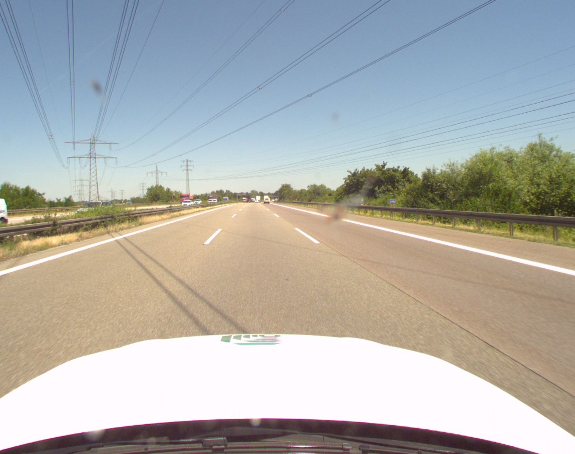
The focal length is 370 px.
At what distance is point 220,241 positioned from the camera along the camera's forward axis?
13.0 m

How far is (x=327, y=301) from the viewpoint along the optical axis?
566 centimetres

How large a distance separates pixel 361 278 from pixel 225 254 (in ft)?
14.1

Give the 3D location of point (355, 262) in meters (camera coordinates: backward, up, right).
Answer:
(-8.93, -0.80, 1.50)

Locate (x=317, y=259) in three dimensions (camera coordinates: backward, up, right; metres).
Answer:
(-9.38, -0.78, 0.66)

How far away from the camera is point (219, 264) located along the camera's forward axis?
861cm

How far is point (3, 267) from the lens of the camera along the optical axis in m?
8.25

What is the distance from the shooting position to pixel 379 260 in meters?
9.23

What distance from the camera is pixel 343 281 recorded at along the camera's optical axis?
6977 millimetres

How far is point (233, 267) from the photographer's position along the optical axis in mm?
8299

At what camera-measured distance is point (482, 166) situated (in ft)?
77.4

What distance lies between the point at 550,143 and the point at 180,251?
2547 cm

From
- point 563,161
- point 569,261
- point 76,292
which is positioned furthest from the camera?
point 563,161

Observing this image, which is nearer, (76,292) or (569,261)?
(76,292)

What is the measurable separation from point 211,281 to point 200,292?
2.81 ft

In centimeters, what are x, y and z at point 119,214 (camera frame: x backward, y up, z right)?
(-2059, 72, -991)

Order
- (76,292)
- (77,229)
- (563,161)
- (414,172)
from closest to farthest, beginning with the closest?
(76,292)
(77,229)
(563,161)
(414,172)

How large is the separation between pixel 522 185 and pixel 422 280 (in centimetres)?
1903

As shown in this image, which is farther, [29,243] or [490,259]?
[29,243]

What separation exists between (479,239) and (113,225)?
17408 millimetres

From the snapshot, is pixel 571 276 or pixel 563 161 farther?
pixel 563 161

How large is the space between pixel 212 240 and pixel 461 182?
18.9m

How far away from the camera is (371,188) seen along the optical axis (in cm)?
4651
